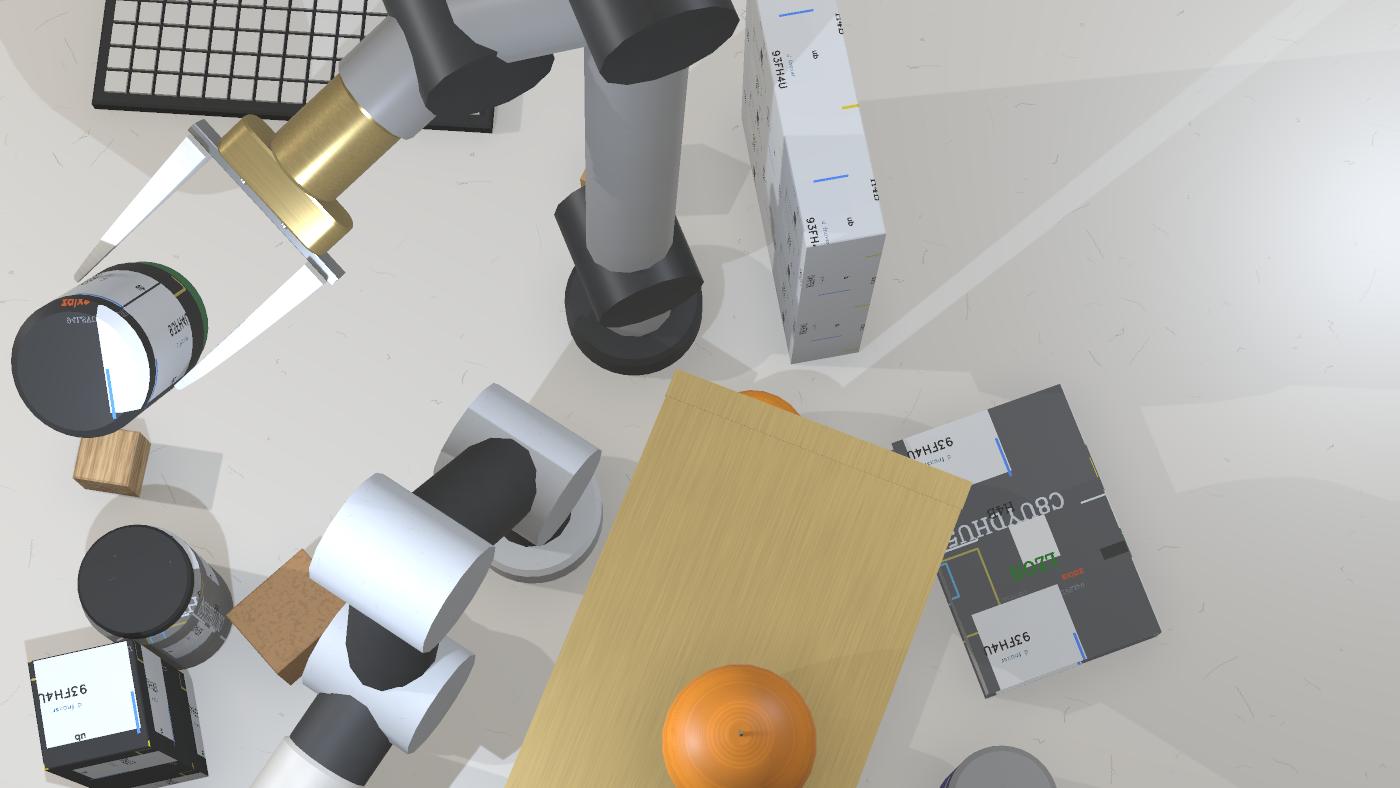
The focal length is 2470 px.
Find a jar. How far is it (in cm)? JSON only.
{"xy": [109, 348], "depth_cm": 139.1}
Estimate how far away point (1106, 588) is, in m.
1.749
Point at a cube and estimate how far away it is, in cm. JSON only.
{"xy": [113, 463], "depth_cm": 175.7}
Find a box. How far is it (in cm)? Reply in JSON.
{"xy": [811, 174], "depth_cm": 155.5}
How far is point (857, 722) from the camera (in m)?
1.352
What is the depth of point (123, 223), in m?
1.430
